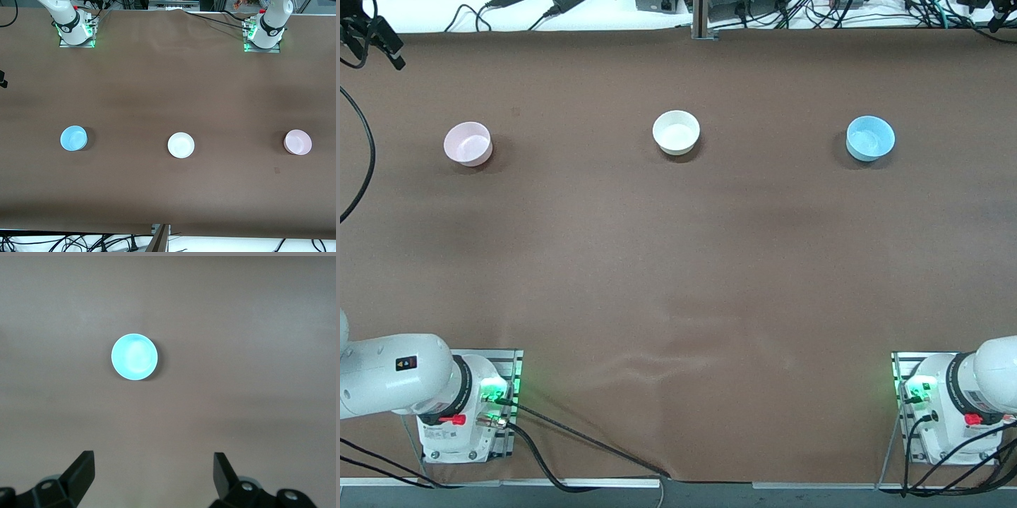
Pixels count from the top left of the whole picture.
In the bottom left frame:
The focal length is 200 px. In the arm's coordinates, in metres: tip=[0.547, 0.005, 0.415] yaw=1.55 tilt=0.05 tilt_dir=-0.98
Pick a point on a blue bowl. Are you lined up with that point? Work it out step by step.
Blue bowl: at (135, 357)
Where the gripper would land: (170, 382)
Error right in the picture: about -0.097 m
Error up in the picture: about 0.071 m
Picture right, in the arm's axes = (cos(yaw), sin(yaw)) = (cos(1.55), sin(1.55)) = (0.021, 1.000)
Picture up, in the arm's axes = (-sin(yaw), cos(yaw)) = (-1.000, 0.021)
Move = error right * picture right + error up * picture up = -0.097 * (0.021, 1.000) + 0.071 * (-1.000, 0.021) = (-0.073, -0.096) m
New position = tip + move = (0.547, 0.005) + (-0.073, -0.096) = (0.474, -0.091) m
Distance to move = sqrt((-0.073)^2 + (-0.096)^2) = 0.121 m
Lined up (within 0.02 m)? 0.121 >= 0.02, so no
